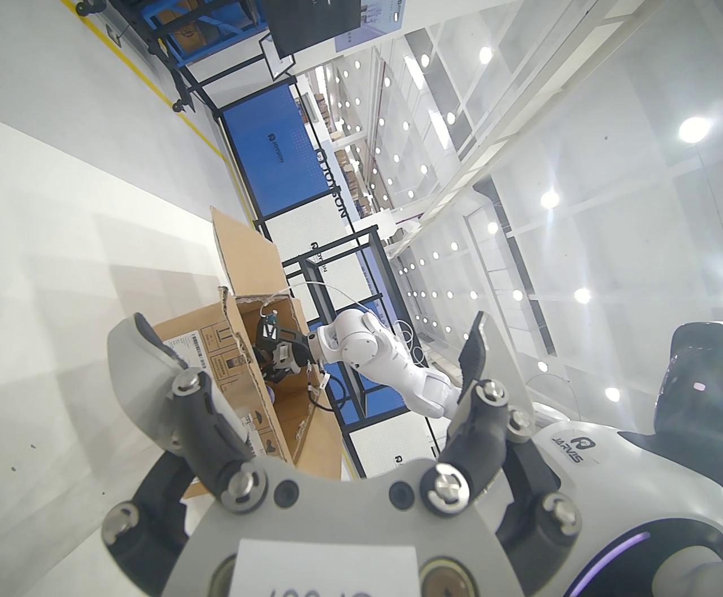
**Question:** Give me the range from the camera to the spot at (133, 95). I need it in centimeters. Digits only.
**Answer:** 168.6

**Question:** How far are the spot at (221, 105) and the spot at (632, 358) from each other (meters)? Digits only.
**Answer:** 6.708

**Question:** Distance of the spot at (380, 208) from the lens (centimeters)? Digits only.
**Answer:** 587.7

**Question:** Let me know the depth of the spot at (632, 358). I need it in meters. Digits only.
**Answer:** 3.691

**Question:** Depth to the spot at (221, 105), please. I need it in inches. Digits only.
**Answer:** 130.6

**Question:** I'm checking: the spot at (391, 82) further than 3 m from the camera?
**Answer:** yes

